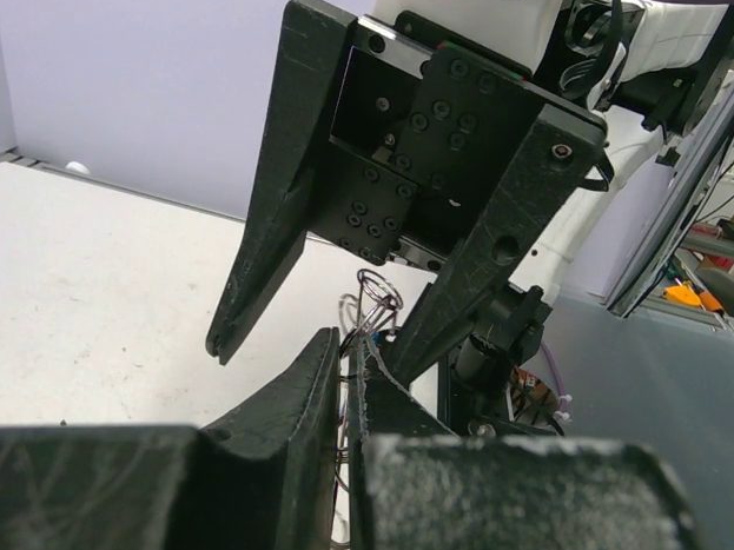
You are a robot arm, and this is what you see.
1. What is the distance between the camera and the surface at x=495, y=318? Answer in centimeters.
50.9 centimeters
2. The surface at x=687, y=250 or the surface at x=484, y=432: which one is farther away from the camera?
the surface at x=687, y=250
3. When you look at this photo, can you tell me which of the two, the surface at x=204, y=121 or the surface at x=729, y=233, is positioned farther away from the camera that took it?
the surface at x=729, y=233
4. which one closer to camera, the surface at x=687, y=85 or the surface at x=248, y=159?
the surface at x=687, y=85
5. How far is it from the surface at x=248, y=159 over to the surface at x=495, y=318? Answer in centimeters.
50.0 centimeters
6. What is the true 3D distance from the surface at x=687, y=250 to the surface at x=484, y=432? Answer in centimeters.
92.5 centimeters
